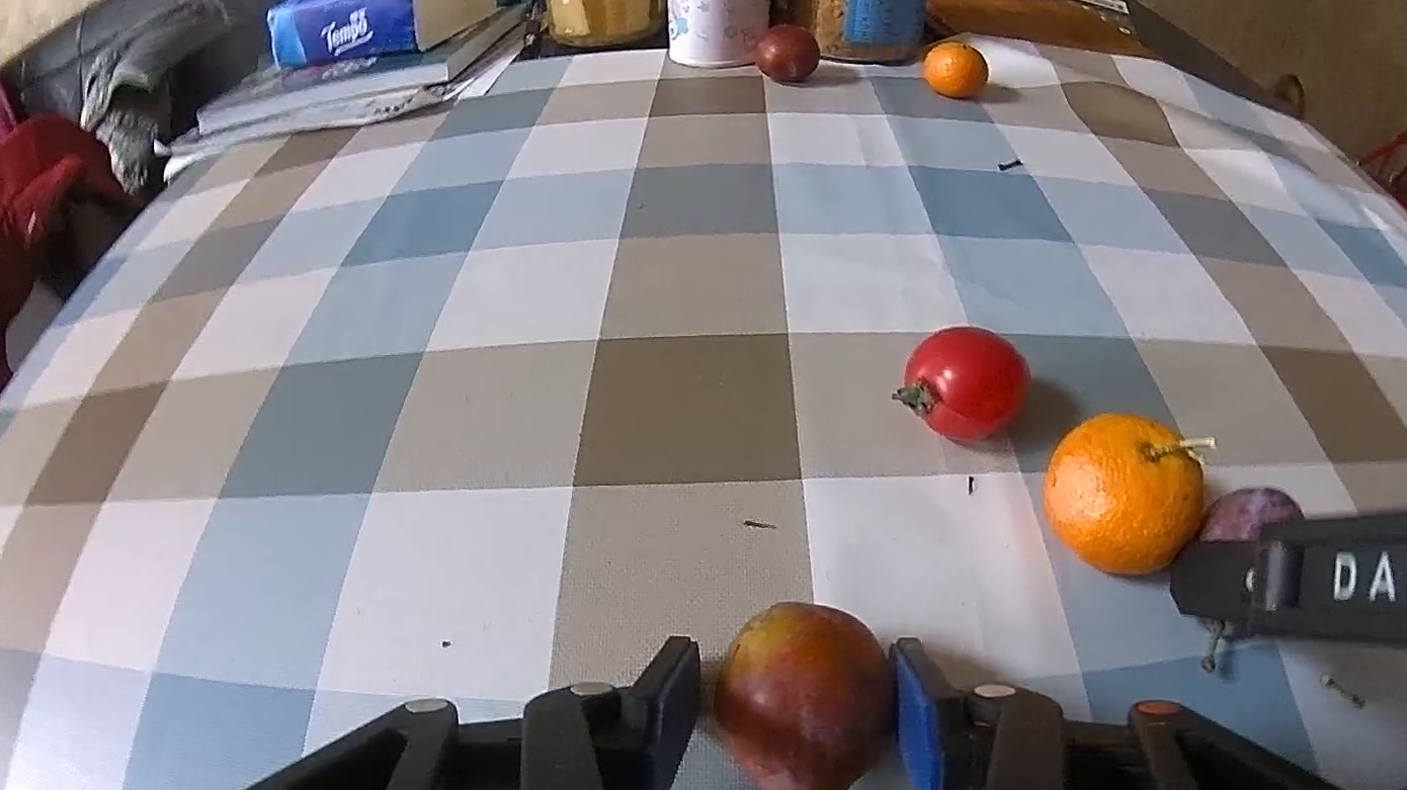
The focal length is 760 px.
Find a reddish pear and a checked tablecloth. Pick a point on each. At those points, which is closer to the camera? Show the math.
Reddish pear: at (801, 707), depth ~ 12.6 cm
Checked tablecloth: at (490, 429), depth ~ 21.4 cm
Depths: 12.6 < 21.4
Closer: reddish pear
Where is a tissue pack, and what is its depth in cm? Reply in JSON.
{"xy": [379, 19], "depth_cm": 39.2}
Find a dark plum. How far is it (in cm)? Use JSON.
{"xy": [789, 55], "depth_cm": 38.0}
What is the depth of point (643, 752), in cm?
10.3
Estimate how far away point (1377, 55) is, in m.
1.30
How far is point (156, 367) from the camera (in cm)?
23.2
